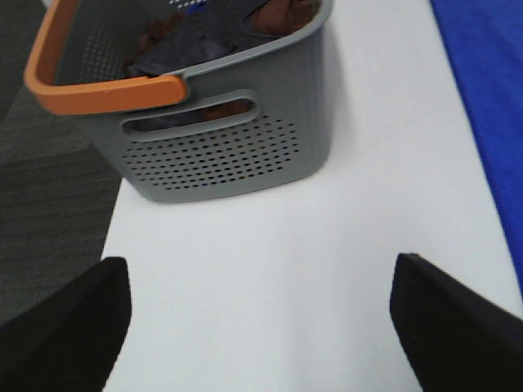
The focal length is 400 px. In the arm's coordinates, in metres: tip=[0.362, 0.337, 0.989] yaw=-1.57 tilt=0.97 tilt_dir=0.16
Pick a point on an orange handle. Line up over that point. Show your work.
Orange handle: pixel (90, 89)
Going straight down, the gripper lands at: (321, 388)
Error right in the picture ≈ -0.146 m
Error up in the picture ≈ 0.186 m
Picture right, in the arm's axes = (cos(yaw), sin(yaw)) = (cos(-1.57), sin(-1.57)) = (0.001, -1.000)
Picture up, in the arm's axes = (-sin(yaw), cos(yaw)) = (1.000, 0.001)
Move = error right × picture right + error up × picture up = -0.146 × (0.001, -1.000) + 0.186 × (1.000, 0.001) = (0.186, 0.146) m
Target = tip + move = (0.362, 0.337) + (0.186, 0.146) = (0.548, 0.483) m
Length of the move = √(0.186² + 0.146²) = 0.236 m
Lined up to begin with (within 0.02 m)? 0.236 ≥ 0.02, so no
